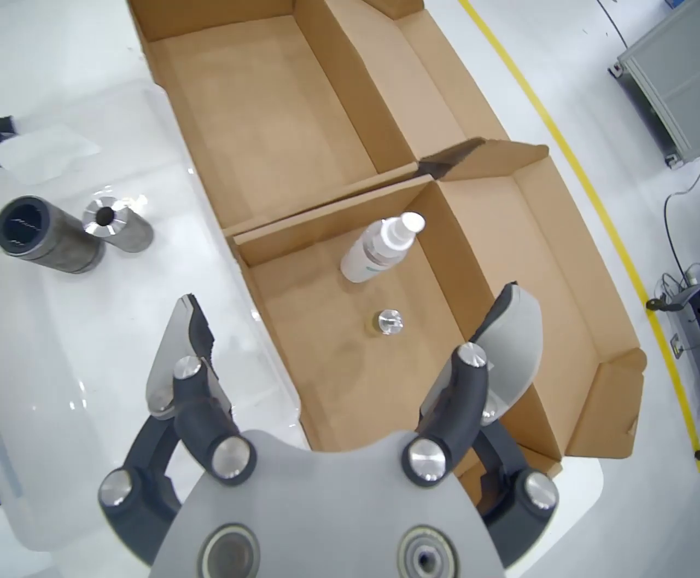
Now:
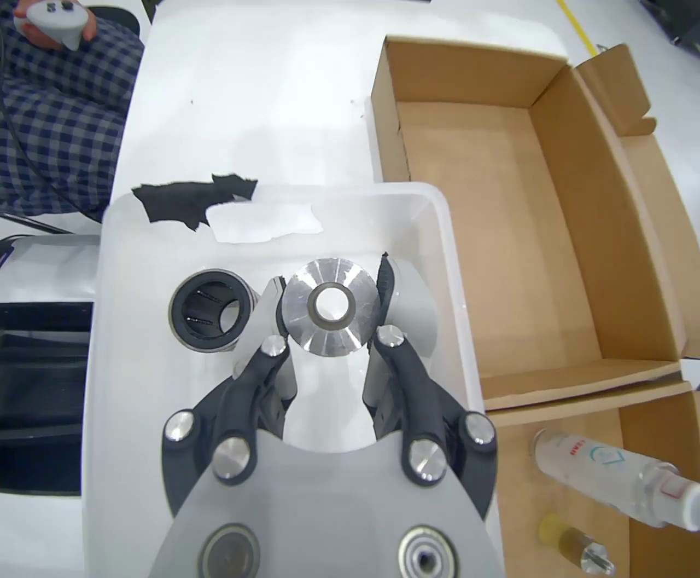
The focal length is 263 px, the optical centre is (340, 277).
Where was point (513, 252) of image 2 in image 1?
[295, 132]
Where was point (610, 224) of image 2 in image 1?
[355, 84]
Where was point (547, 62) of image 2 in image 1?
out of view
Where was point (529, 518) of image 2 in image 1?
[354, 317]
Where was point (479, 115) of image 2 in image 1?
[247, 30]
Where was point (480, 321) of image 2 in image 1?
[277, 190]
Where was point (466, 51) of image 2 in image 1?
out of view
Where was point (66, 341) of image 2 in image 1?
out of view
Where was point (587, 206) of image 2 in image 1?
[342, 77]
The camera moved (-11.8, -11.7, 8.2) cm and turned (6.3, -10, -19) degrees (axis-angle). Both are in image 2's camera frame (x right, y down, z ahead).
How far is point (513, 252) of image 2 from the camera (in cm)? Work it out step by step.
Match in image 1: (295, 132)
Lens distortion: too large to triangulate
Depth ≈ 25.6 cm
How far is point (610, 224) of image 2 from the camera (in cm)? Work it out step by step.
Match in image 1: (355, 84)
Lens distortion: too large to triangulate
Depth ≈ 22.7 cm
